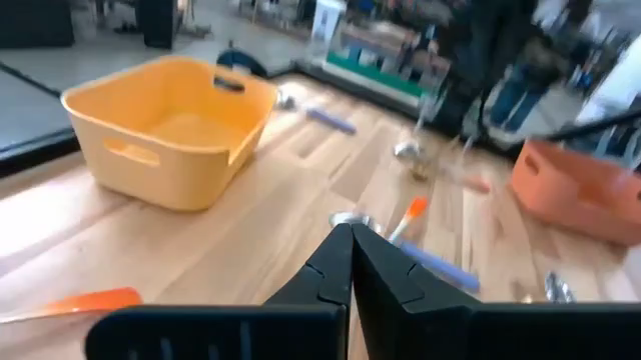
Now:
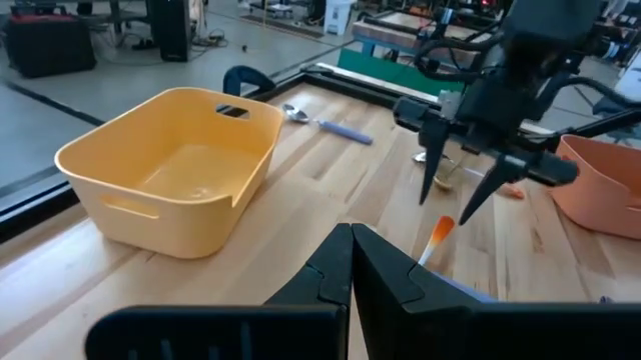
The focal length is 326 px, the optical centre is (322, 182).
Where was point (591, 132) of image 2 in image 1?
[551, 138]
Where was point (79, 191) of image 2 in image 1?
[81, 134]
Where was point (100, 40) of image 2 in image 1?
[81, 19]
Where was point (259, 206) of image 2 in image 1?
[249, 174]
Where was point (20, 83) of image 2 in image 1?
out of view
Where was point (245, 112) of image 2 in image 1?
[240, 88]
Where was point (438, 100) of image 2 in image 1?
[418, 102]
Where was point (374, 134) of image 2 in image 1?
[357, 125]
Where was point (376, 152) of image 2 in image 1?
[358, 141]
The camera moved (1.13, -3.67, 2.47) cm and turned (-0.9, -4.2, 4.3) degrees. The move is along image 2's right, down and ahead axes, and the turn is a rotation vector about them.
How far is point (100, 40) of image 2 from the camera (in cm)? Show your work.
Same point in image 1: (81, 19)
Lens distortion: small
Corrected for the turn = (81, 19) rotated by (0.9, 4.2, -4.3) degrees = (104, 38)
Parallax in x = 104 − 100 = 4 px, too small to triangulate
Estimated depth ≈ 333.0 cm
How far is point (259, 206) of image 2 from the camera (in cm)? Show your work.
Same point in image 1: (249, 174)
Lens distortion: small
Corrected for the turn = (249, 174) rotated by (0.9, 4.2, -4.3) degrees = (273, 174)
Parallax in y = 174 − 206 = -32 px
Pixels from centre = 174 − 182 = -8 px
Depth = (focal length × move down − pixels from centre × move ahead) / parallax = (326 × (-3.67) − (-8) × 2.47) / (-32) = (-1196.42 − (-19.76)) / (-32) = -1176.66 / (-32) = 36.8 cm
